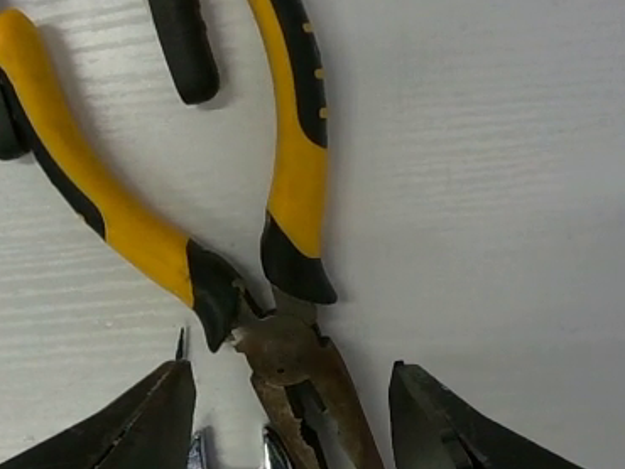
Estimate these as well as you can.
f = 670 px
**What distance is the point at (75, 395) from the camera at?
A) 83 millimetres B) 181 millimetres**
B

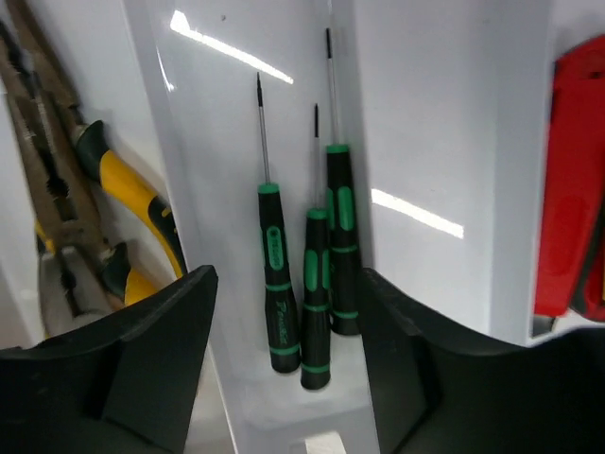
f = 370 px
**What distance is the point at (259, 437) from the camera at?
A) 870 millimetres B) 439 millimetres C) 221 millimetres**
C

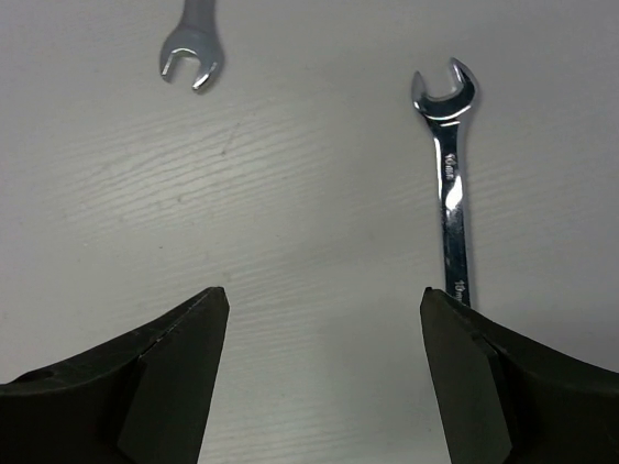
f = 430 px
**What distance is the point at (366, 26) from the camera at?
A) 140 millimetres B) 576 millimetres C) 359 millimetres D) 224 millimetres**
D

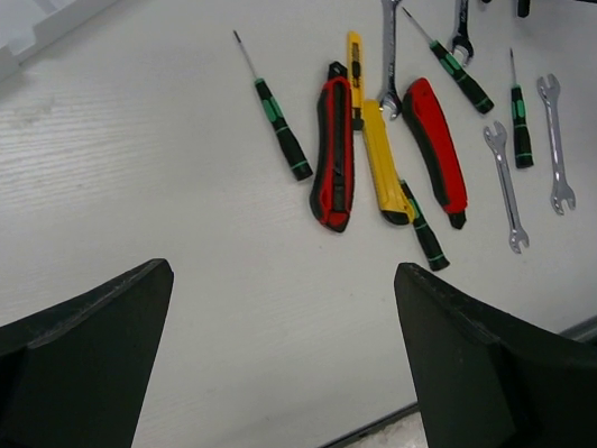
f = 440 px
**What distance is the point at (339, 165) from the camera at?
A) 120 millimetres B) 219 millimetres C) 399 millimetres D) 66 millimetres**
C

